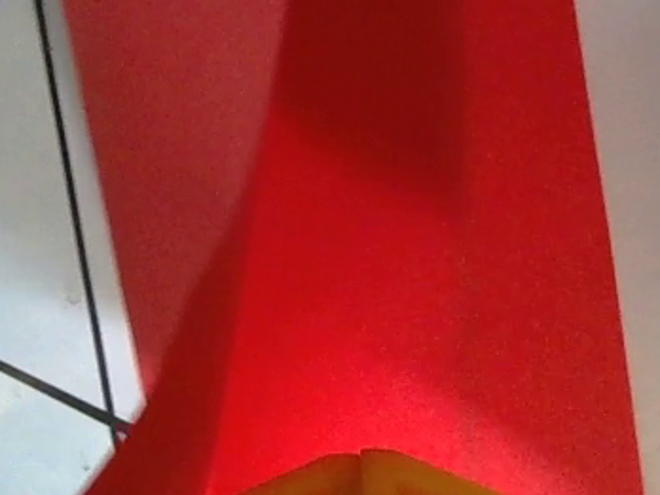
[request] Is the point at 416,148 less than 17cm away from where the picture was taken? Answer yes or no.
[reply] yes
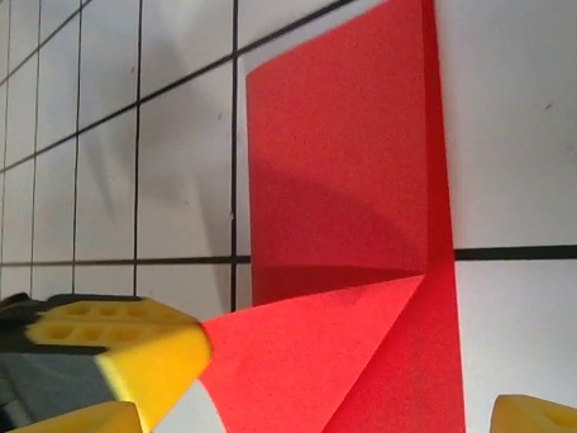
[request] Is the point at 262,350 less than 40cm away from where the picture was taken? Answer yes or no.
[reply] yes
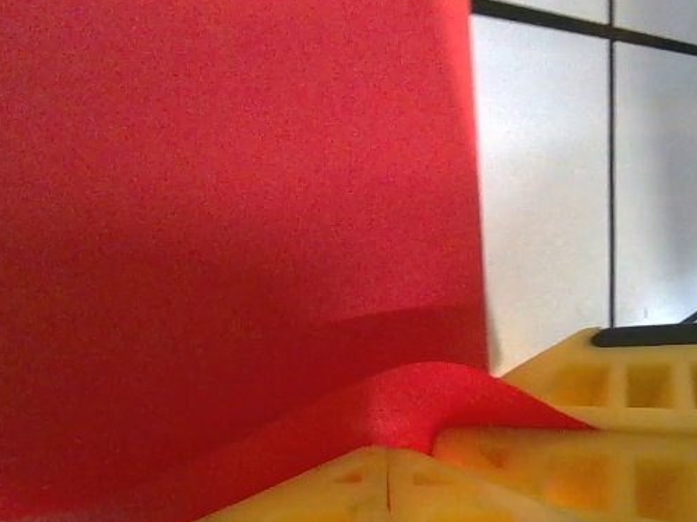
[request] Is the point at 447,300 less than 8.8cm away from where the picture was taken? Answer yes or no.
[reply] no
